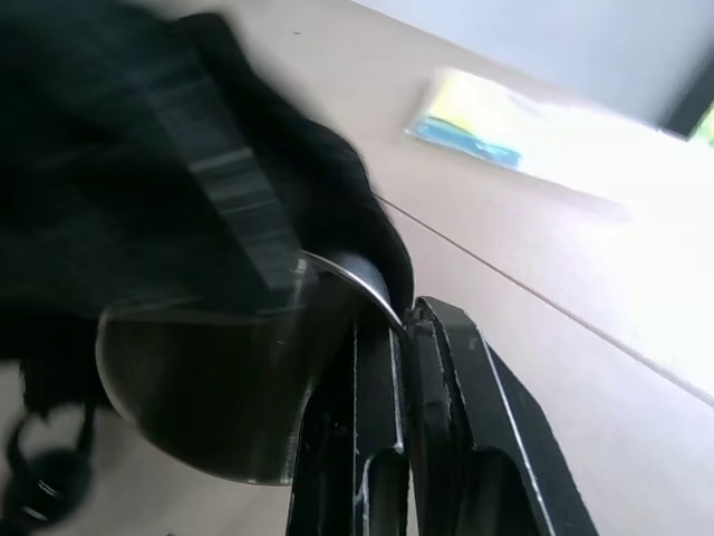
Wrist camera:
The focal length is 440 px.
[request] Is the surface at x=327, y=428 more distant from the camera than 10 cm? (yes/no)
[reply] no
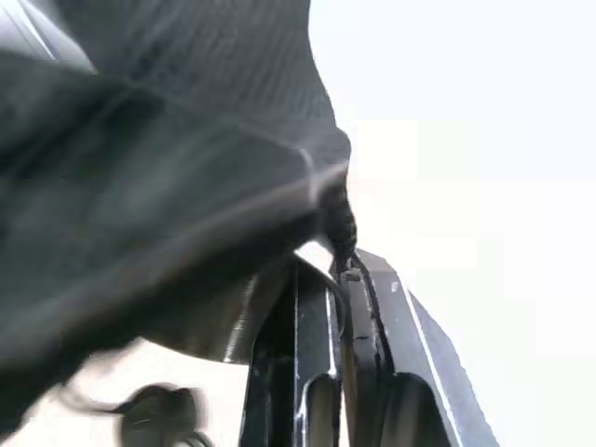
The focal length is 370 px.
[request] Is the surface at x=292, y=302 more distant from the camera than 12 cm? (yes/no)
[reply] no
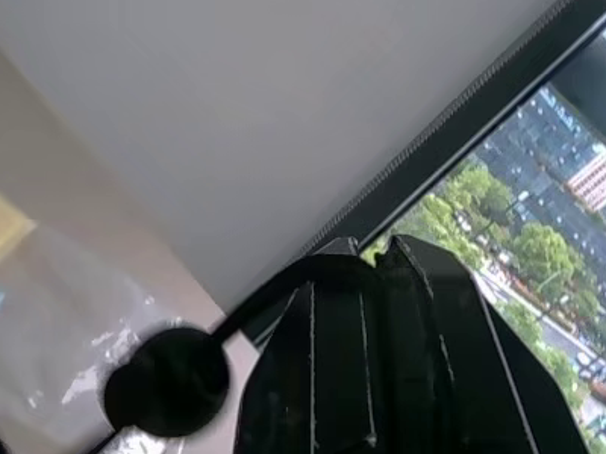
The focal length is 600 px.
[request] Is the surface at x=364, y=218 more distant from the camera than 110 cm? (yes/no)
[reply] no
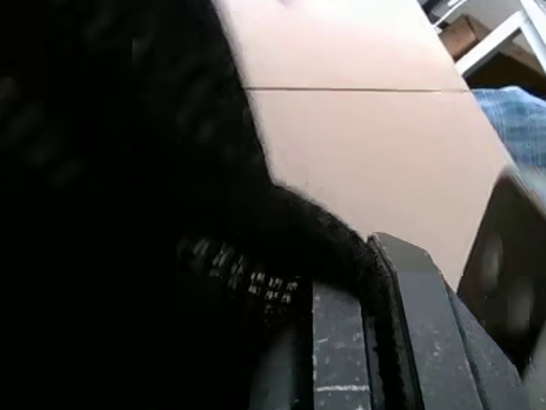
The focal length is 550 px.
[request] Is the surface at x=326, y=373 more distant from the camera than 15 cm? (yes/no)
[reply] no
